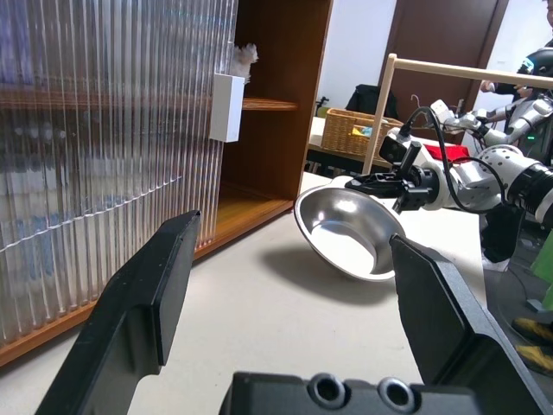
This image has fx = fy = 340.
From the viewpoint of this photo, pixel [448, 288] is 8 cm away.
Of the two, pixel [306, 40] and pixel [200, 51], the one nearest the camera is pixel [200, 51].
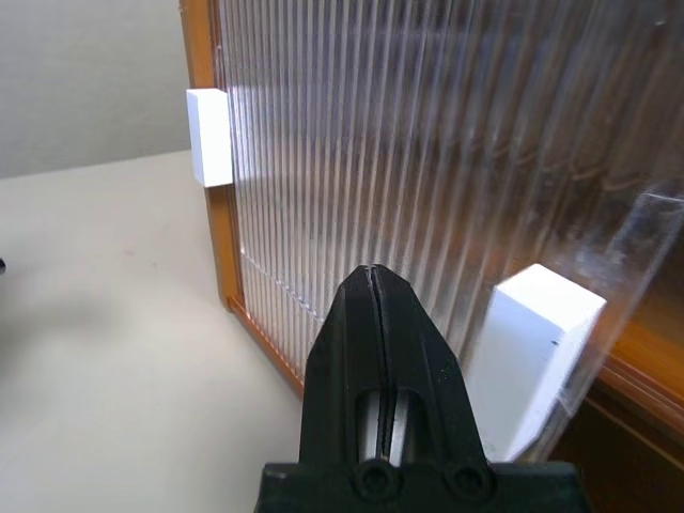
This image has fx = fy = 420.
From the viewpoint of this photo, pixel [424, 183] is 15 cm away.
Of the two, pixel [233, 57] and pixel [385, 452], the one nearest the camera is pixel [385, 452].
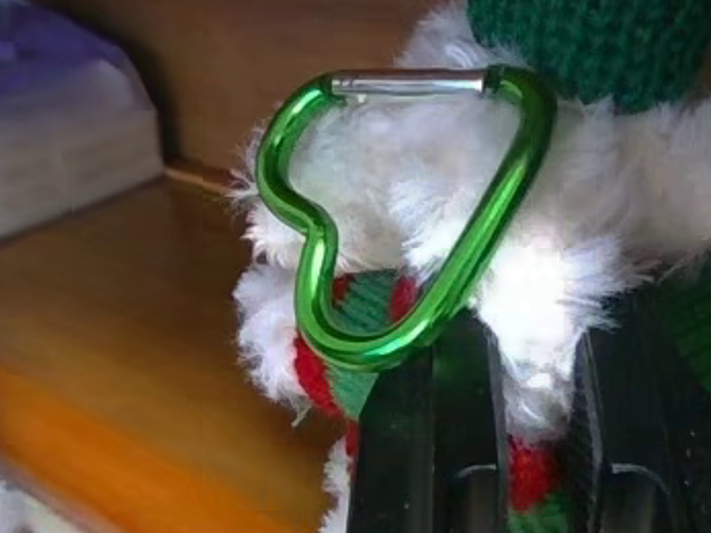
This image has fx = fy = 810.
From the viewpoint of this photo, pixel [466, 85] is 10 cm away.
